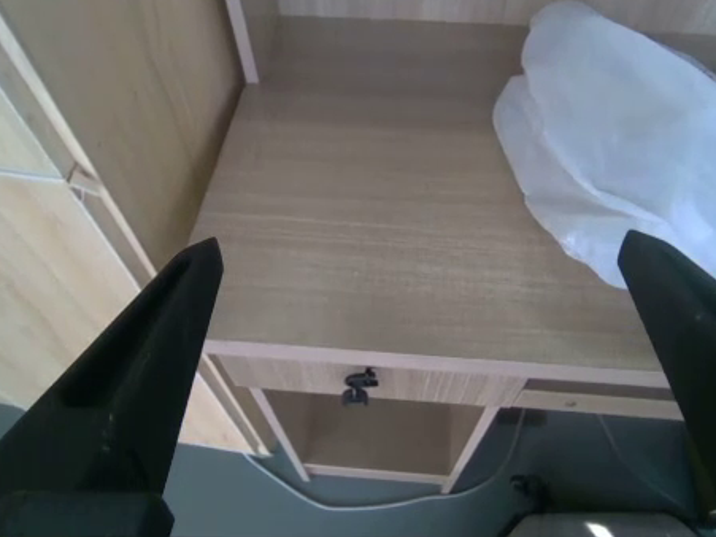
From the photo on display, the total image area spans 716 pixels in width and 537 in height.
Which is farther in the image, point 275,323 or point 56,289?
point 56,289

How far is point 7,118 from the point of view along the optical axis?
318mm

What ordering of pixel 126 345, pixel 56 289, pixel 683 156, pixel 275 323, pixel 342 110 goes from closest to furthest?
pixel 126 345, pixel 683 156, pixel 275 323, pixel 56 289, pixel 342 110

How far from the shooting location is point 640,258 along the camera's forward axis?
12.3cm

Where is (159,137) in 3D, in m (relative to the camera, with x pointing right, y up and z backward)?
(-0.171, 0.112, -0.453)

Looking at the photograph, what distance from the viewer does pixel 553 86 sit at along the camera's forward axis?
0.444m

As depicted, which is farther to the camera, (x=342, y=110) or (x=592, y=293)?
(x=342, y=110)

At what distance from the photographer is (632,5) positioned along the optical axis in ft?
2.034

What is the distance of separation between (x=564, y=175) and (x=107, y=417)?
1.319ft

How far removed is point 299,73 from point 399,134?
149mm

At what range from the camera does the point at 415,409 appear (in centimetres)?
95.5

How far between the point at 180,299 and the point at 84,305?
47.8 centimetres

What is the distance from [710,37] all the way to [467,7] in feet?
1.004

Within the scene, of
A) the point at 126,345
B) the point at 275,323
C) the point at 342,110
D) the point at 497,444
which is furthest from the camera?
the point at 497,444

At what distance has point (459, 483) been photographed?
3.298 feet

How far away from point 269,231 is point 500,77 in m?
0.333

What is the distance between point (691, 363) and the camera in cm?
10.0

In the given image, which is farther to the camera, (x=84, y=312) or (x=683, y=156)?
(x=84, y=312)

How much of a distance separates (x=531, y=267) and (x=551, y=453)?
73.4cm

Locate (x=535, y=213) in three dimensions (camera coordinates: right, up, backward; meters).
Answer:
(0.157, 0.048, -0.457)

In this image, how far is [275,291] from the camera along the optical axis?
432 mm

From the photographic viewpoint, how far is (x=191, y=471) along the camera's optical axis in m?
1.033

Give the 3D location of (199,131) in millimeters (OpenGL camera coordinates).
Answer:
(-157, 136, -522)
